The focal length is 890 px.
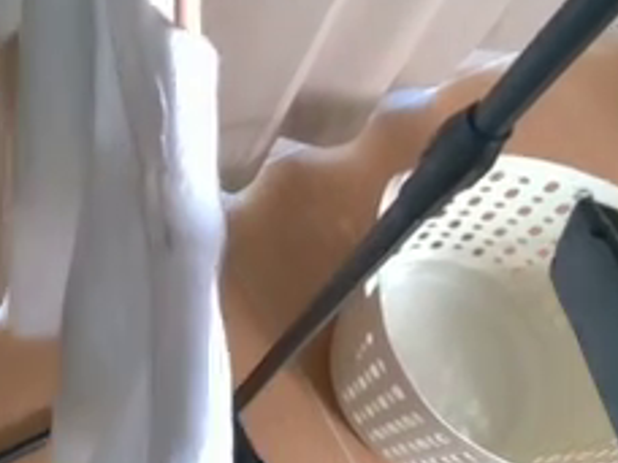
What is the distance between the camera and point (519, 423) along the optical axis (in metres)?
1.198

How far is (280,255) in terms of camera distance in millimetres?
1302

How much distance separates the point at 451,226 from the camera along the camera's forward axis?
48.57 inches

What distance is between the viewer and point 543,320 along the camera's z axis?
1.249 meters

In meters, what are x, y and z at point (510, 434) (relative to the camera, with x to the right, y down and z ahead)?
(0.259, 0.267, 1.196)

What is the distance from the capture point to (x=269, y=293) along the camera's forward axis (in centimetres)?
127.5

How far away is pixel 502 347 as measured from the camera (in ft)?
4.143

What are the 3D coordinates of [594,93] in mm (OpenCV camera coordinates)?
(431, -211, 1454)

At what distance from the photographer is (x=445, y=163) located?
45.1 cm

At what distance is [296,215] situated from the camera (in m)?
1.330

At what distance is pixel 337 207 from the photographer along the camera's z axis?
1350 millimetres
